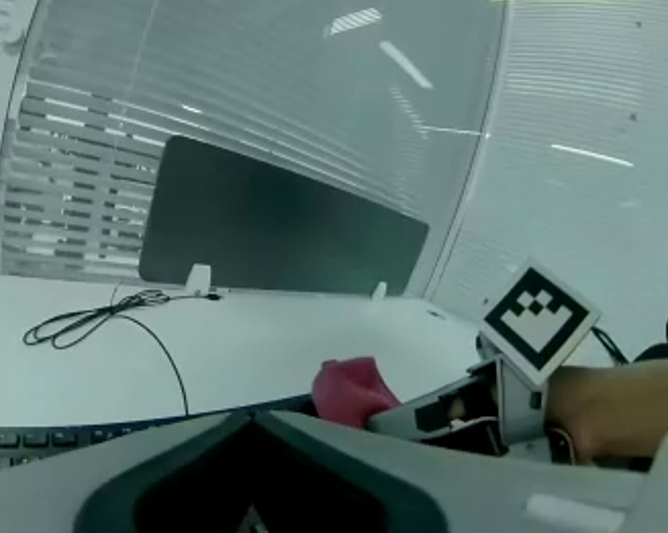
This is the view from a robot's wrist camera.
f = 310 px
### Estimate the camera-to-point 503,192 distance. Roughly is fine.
About 107cm.

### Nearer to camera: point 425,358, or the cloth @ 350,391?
The cloth @ 350,391 is in front.

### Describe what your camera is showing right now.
A white desk by glass walls with blinds holds several items, while a person's arm reaches in from the right with a device bearing a black-and-white marker.

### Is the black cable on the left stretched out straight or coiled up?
Mostly coiled, with one end trailing

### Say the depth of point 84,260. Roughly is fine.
Depth: 37cm.

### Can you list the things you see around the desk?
Dark panel, black cable, keyboard, pink cloth, square marker, blinds

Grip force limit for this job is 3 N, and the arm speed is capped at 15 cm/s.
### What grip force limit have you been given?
My grip force limit is 3 N.

